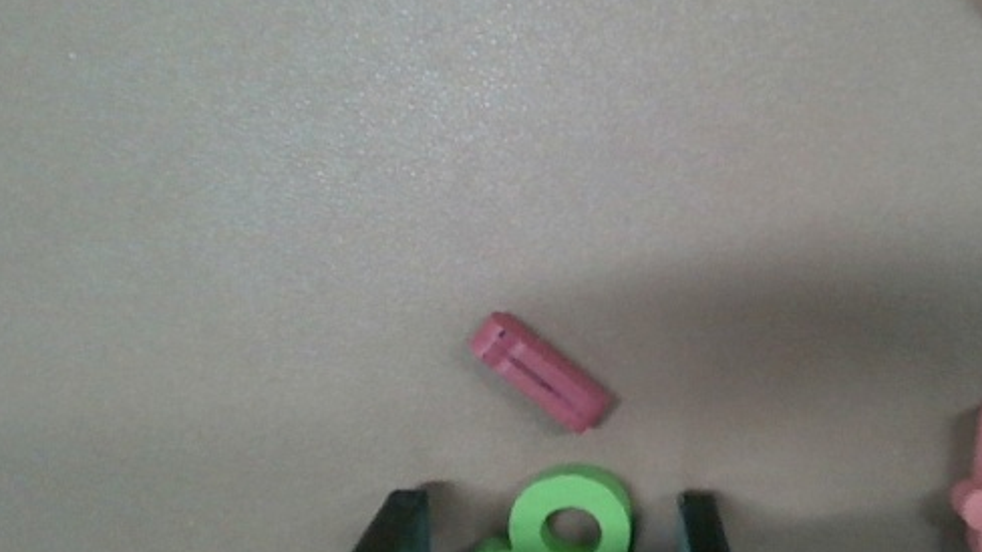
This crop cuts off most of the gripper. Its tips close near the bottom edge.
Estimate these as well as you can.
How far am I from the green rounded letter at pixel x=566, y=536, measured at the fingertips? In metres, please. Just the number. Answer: 0.007
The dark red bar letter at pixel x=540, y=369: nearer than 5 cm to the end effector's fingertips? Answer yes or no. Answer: Yes
